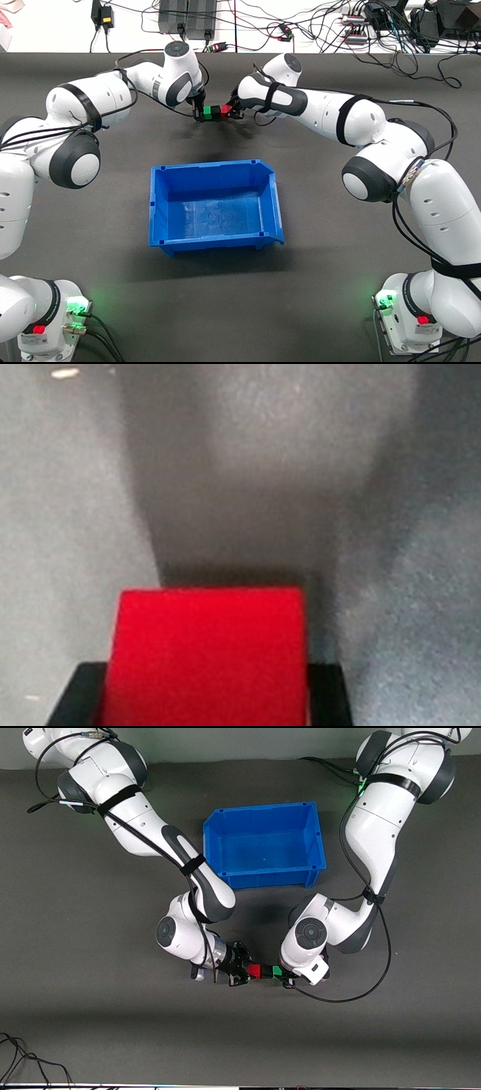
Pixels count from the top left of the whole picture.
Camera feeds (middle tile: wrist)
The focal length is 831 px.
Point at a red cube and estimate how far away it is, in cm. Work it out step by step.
Location: (206, 705)
Edge pixels: (98, 721), (306, 716)
Apparent size = √((306 - 98)² + (721 - 716)²) = 208 px
Real size ≈ 3.3 cm
Depth = focal length × real size / apparent size = 831 × 3.3 / 208 = 13.2 cm
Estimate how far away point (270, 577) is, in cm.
17.0
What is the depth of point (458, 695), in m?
0.189
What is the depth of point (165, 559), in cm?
17.0
